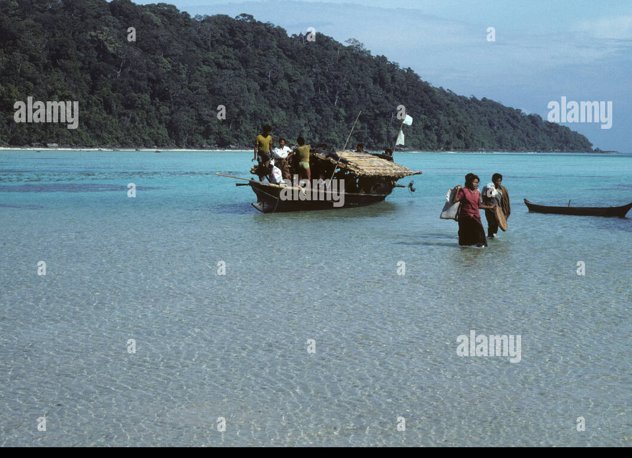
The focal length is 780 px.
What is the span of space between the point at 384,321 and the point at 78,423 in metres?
3.93

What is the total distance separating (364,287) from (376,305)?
4.02 ft

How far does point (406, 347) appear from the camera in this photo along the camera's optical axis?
7.18 metres

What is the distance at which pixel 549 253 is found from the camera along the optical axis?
14.2m

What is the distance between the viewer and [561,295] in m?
9.96

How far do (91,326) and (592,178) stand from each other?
55.6 m

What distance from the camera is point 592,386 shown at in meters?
6.03

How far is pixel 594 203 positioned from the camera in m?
30.7

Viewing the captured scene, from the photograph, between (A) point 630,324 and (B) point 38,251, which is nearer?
(A) point 630,324

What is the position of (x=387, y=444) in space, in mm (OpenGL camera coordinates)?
(443, -1340, -4848)

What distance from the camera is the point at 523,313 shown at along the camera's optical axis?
28.8 feet

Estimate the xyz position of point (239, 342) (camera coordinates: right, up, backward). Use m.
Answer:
(-0.72, -1.07, -7.34)

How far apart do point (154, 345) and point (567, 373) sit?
3.65 meters

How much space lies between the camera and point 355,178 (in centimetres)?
2496

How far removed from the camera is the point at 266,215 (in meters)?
21.6

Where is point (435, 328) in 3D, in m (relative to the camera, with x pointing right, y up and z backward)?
(1.24, -1.02, -8.03)

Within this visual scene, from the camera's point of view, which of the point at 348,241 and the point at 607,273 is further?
the point at 348,241

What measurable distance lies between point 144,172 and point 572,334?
4559 cm
